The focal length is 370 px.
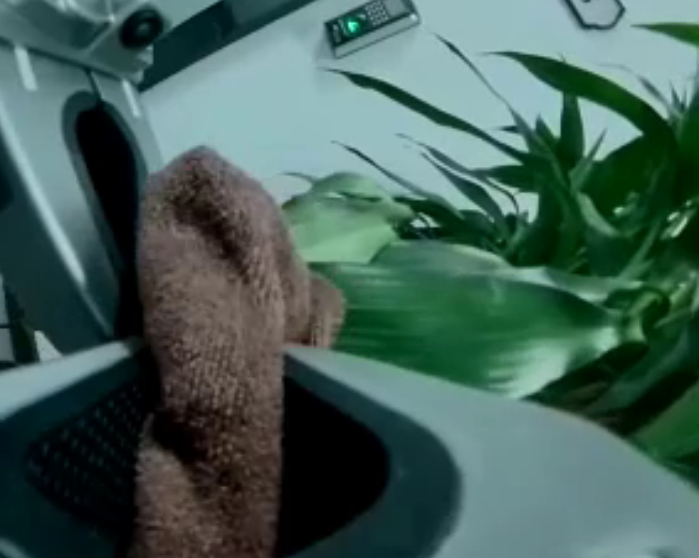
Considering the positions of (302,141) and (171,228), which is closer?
(171,228)

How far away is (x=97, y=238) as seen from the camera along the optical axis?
89 millimetres

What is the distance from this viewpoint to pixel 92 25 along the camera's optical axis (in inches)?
3.15

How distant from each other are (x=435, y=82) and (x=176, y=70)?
64.3 centimetres

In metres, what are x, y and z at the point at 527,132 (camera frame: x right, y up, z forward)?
(0.144, 0.104, 0.284)

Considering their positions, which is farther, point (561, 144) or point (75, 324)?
point (561, 144)

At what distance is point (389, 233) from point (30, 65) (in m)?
0.197

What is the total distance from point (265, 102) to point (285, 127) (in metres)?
0.079

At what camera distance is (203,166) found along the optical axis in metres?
0.084

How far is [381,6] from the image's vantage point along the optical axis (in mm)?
640

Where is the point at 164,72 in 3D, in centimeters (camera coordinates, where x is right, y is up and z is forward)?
(-46.9, 53.1, 78.9)

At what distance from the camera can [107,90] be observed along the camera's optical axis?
106 millimetres

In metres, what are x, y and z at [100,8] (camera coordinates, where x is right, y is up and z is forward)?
(-0.078, 0.086, 0.080)

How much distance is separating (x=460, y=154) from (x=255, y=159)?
41.1 centimetres

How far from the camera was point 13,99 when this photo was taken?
0.195 ft

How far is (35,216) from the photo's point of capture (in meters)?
0.069

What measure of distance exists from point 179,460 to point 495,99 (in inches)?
28.94

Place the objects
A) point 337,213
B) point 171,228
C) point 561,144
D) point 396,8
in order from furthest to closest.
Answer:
point 396,8, point 561,144, point 337,213, point 171,228

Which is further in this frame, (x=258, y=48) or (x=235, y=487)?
(x=258, y=48)

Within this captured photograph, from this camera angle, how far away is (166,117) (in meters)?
0.798

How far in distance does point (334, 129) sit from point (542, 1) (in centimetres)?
49.0

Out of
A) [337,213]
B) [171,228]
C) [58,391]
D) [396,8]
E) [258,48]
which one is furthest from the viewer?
[258,48]

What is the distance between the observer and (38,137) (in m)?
0.068
